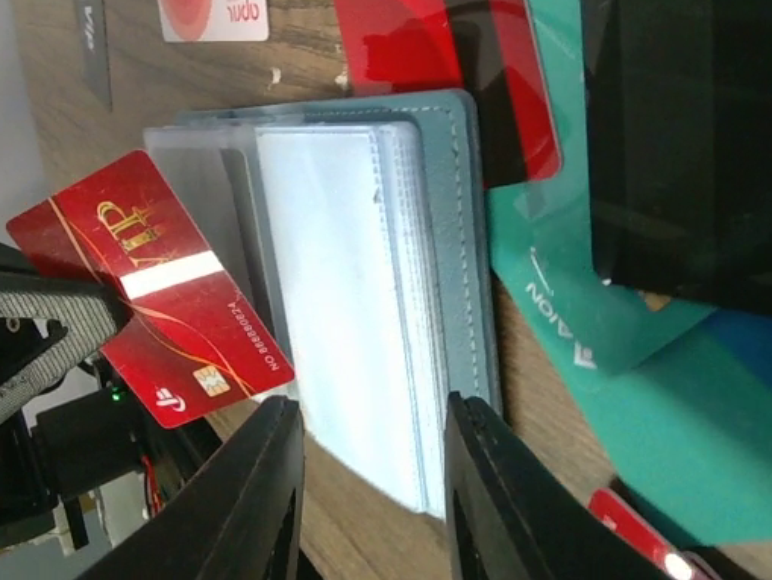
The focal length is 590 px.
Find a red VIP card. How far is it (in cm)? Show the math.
Location: (196, 353)
Endpoints: (73, 187), (224, 405)
Size in pixels = sqrt((224 - 73)^2 + (405 - 187)^2) = 265 px
True size: about 8.4 cm
Distance = focal length * true size / size in pixels = 590 * 8.4 / 265 = 18.7 cm
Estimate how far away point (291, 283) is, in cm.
16.7
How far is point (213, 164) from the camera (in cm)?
18.3
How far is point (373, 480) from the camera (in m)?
0.159
